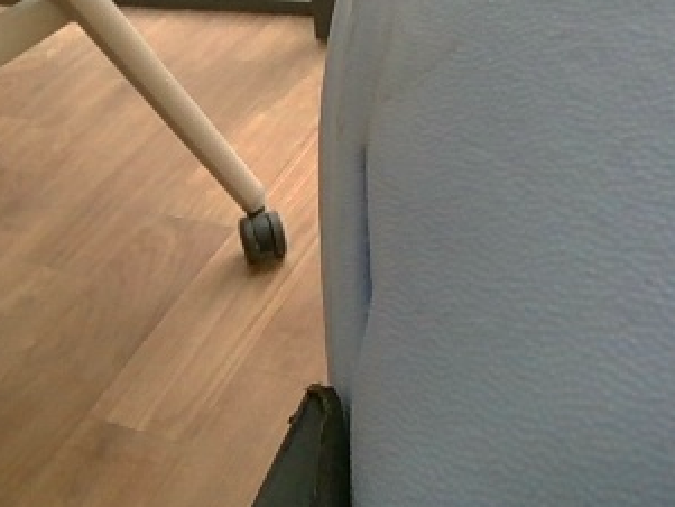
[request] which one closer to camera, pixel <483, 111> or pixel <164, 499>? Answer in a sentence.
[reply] I'd say pixel <483, 111>.
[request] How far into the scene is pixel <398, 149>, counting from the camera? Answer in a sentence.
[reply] The depth is 8.0 cm.
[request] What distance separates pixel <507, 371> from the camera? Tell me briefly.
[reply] Depth: 6.9 cm.
